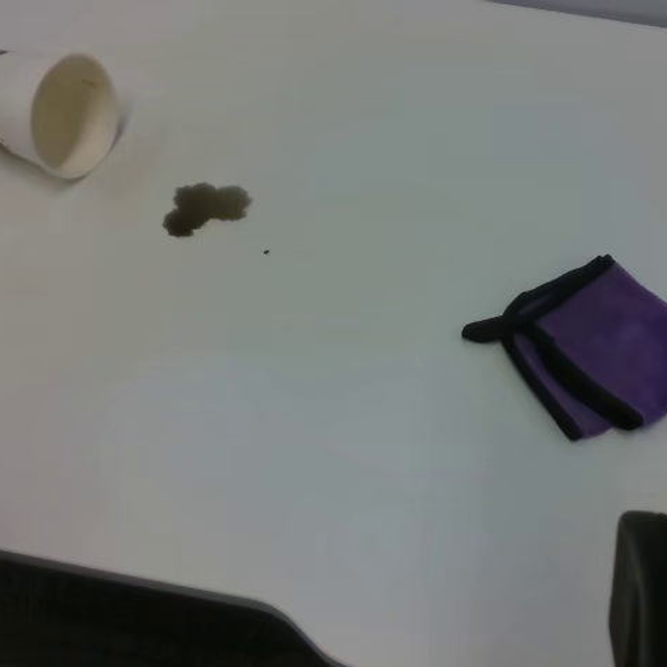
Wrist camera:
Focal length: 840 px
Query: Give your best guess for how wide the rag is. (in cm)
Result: 12 cm
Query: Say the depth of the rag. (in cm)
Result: 55 cm
